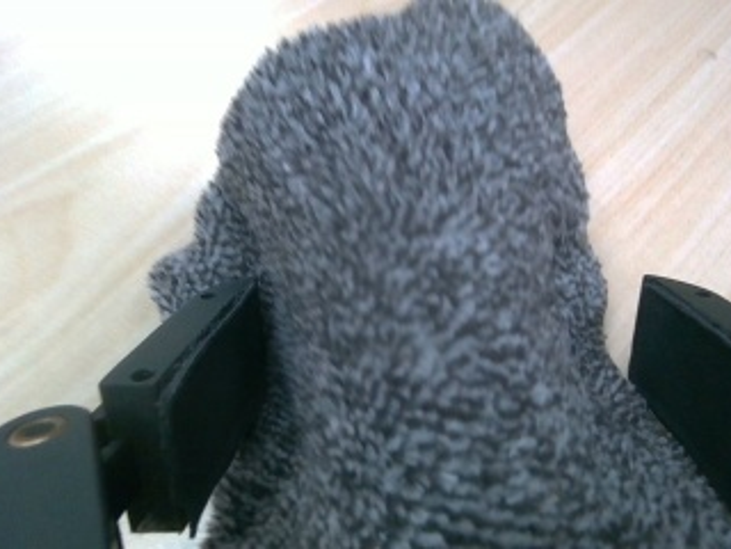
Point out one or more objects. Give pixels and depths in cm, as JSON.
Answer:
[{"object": "cloth", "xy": [419, 207], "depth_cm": 5.6}]

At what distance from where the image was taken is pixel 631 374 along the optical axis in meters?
0.090

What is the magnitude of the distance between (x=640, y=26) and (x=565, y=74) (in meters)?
0.039

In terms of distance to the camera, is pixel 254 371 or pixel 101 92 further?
pixel 101 92

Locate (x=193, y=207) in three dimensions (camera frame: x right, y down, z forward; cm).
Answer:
(-4.6, -1.8, 13.6)

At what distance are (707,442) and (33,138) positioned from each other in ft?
0.595

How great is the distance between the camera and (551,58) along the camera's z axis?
0.157 m

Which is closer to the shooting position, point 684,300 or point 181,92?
point 684,300

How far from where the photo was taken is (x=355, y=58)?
0.068 meters

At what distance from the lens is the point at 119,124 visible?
15.3cm

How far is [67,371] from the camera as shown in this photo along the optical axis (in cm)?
11.6

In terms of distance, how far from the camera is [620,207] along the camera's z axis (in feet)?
0.419

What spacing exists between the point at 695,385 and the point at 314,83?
72 millimetres

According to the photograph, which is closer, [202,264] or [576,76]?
[202,264]

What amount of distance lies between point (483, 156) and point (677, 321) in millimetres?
45

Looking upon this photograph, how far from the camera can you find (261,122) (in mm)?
71

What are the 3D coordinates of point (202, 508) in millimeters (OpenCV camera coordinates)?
(-22, 32, 68)

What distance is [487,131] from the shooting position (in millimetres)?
63
